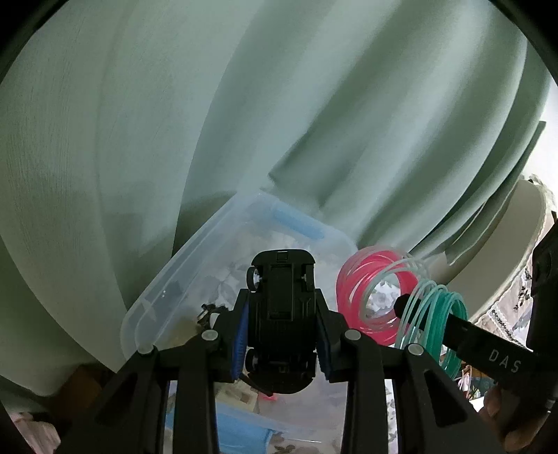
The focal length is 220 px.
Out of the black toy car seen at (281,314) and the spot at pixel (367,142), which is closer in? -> the black toy car seen at (281,314)
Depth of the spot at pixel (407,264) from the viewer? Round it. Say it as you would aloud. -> fourteen centimetres
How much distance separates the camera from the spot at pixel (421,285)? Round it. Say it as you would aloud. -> ten centimetres
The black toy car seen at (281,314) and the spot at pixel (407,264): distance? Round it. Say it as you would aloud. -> ten centimetres
